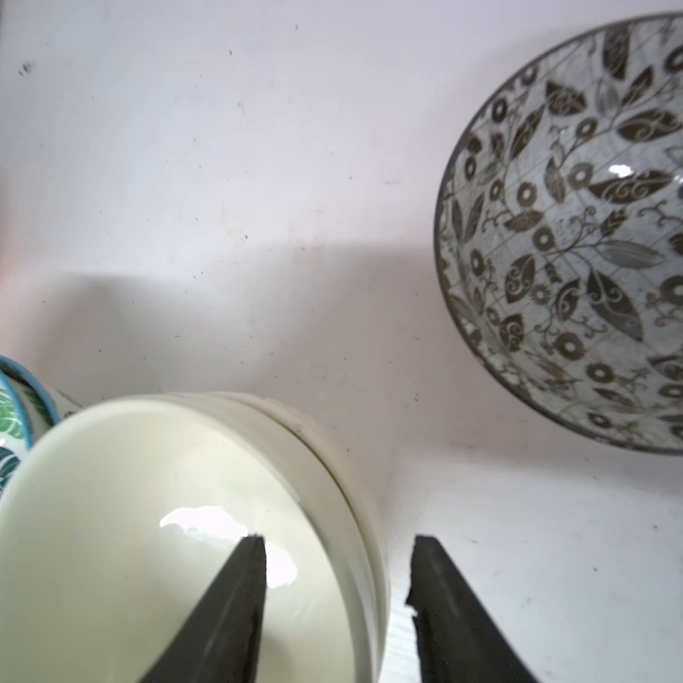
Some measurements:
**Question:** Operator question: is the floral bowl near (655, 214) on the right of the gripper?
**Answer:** yep

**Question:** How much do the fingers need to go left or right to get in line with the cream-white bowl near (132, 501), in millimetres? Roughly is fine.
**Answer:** 65 mm to the left to line up with the cream-white bowl near (132, 501).

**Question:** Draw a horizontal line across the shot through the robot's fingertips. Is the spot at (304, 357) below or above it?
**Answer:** In the shot, the spot at (304, 357) is above the robot's fingertips.

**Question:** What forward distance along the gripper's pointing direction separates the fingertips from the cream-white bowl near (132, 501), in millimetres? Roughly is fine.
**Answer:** 25 mm.

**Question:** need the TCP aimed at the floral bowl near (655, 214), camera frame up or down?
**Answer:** Head up to aim at the floral bowl near (655, 214).

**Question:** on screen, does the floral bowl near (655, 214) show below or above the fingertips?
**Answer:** In the shot, the floral bowl near (655, 214) is above the fingertips.

